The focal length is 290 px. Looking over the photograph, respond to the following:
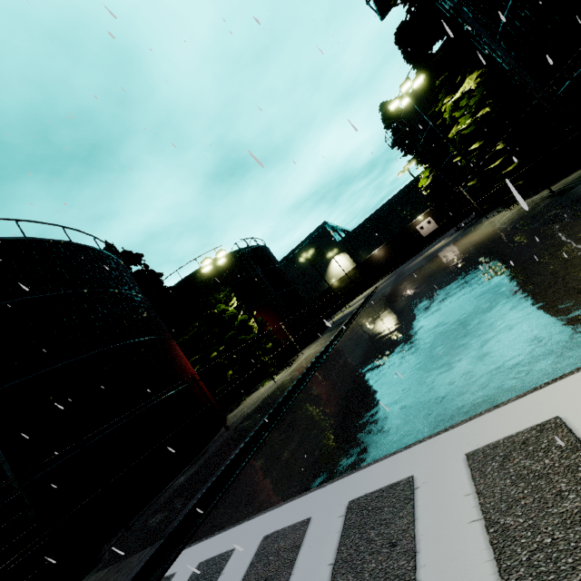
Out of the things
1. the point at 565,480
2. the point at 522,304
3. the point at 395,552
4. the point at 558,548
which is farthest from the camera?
the point at 522,304

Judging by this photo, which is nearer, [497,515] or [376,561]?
[497,515]

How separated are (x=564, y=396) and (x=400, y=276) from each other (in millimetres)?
29688

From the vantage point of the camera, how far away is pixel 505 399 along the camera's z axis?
3.05m

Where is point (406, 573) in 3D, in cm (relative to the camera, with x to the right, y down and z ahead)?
(84, 206, 211)

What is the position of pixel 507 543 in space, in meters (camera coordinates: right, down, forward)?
(1.38, 1.61, 1.85)

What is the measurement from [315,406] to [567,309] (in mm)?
5670

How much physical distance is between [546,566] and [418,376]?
3.53 metres

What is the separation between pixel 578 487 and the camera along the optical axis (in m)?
1.87

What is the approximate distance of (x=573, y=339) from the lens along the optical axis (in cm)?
320

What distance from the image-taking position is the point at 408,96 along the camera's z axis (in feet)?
61.5

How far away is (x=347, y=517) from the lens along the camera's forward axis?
305 centimetres

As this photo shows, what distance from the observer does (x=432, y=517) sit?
2375 millimetres

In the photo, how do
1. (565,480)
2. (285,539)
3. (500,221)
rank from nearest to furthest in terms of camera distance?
(565,480)
(285,539)
(500,221)

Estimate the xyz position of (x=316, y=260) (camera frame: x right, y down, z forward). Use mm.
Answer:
(5352, -6103, 60094)

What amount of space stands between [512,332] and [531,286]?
5.55 ft

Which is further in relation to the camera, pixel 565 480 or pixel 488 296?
pixel 488 296

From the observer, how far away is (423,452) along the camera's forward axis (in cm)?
317

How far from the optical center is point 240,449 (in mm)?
7723

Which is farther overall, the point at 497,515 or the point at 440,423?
the point at 440,423

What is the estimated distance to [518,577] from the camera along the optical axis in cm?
166

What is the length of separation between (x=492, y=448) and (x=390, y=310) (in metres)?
11.9

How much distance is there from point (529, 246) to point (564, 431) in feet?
23.8
